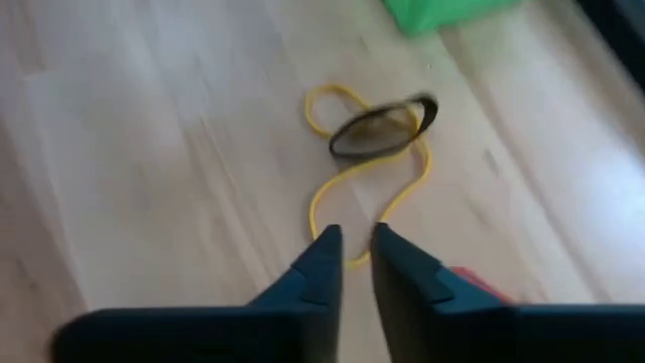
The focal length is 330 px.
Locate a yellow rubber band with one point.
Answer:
(355,187)

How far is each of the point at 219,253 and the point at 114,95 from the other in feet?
0.33

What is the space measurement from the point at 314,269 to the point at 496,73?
0.580 feet

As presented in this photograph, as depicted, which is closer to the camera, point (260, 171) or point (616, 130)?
point (260, 171)

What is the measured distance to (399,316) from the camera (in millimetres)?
73

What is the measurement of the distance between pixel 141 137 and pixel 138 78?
0.113 ft

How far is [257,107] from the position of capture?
0.574 ft

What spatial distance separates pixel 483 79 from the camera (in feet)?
0.62

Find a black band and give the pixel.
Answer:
[385, 128]

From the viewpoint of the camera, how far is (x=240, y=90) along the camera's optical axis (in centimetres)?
17.7

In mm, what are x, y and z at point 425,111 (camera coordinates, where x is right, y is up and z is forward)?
(54, 39, 181)

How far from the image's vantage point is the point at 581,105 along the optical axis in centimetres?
18.9

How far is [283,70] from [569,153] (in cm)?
16.6

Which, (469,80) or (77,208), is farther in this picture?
(469,80)

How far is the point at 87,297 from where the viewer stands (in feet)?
0.48

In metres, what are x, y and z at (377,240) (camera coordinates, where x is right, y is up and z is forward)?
(0.014, -0.016, 0.091)

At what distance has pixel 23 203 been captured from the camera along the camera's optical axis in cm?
15.4

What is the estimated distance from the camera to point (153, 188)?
16.1cm

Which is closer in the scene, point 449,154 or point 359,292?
point 359,292
